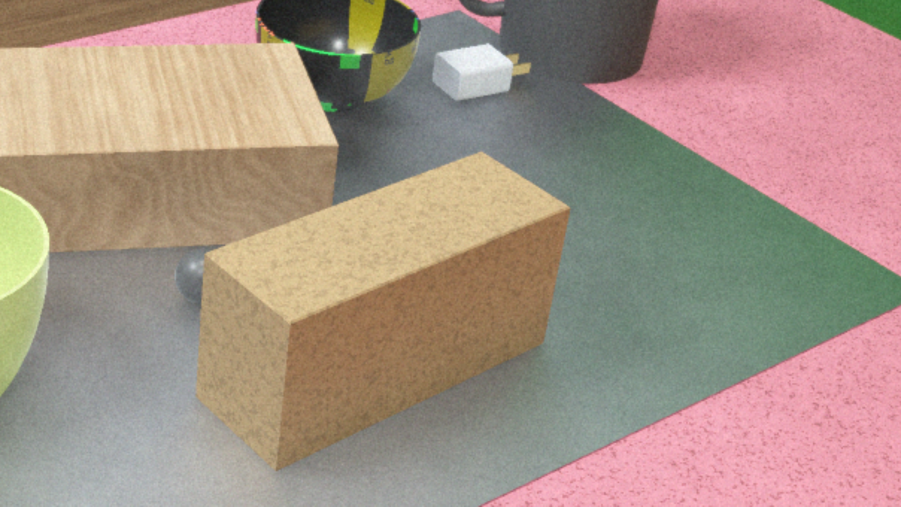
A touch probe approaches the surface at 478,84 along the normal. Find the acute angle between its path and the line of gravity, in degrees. 90°.
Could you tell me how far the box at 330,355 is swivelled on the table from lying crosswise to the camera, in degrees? 43°.
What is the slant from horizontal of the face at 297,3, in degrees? 84°.
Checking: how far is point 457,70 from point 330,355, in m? 0.333 m.
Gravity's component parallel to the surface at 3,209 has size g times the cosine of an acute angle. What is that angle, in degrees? 2°.
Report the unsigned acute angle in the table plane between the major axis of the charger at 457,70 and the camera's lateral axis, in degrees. 33°.
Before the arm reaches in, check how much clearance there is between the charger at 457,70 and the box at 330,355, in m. 0.189 m.
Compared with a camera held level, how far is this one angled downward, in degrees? 33°.
